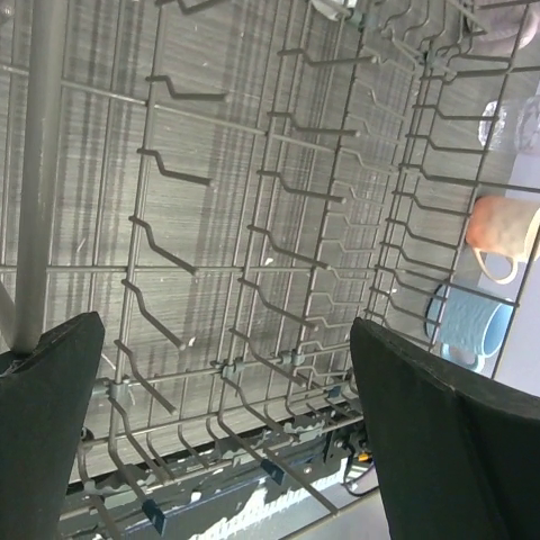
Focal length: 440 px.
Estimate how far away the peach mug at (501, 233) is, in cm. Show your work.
Physical size ≈ 12.1 cm
Edge pixels: (488, 277), (512, 198)
Size in pixels = √((512 − 488)² + (277 − 198)²) = 83 px
Distance = focal length × physical size / size in pixels = 440 × 12.1 / 83 = 64.1 cm
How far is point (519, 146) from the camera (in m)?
0.70
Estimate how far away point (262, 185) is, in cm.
38.9
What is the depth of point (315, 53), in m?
0.39
